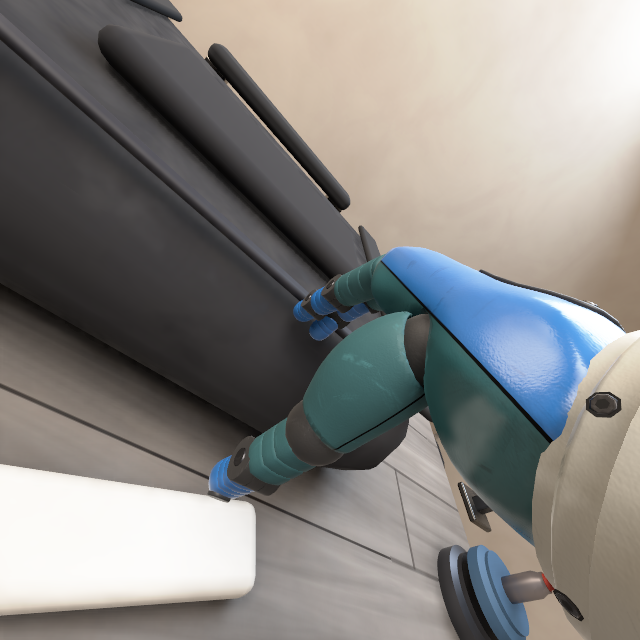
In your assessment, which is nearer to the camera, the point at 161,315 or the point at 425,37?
the point at 161,315

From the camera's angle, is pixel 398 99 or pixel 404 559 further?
pixel 398 99

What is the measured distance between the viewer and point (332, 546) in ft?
0.970

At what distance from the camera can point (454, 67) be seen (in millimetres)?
1205

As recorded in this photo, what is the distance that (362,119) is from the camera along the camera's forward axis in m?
1.306

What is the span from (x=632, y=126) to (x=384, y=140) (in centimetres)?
103.1

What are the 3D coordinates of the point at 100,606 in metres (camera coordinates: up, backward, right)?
(-0.137, -0.151, -0.105)

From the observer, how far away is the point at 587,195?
1487 mm

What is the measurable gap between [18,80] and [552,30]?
168.0cm

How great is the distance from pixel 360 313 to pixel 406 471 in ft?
1.284

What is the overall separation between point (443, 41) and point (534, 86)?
41.0 cm

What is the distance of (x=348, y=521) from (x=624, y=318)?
2.424m

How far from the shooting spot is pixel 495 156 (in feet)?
4.555

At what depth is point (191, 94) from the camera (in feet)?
0.739

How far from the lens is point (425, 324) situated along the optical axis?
8.4 cm

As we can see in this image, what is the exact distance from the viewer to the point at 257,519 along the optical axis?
25.3 cm

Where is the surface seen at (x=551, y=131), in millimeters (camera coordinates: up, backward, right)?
(794, -1332, 975)

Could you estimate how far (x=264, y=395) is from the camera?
0.228 metres

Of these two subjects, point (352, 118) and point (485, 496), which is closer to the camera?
point (485, 496)

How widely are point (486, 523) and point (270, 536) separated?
52.7 centimetres

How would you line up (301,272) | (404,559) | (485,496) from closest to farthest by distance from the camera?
(485,496) → (301,272) → (404,559)

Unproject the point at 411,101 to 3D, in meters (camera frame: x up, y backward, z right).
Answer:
(0.877, -1.269, 0.367)

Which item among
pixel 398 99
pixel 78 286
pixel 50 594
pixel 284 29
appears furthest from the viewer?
pixel 398 99
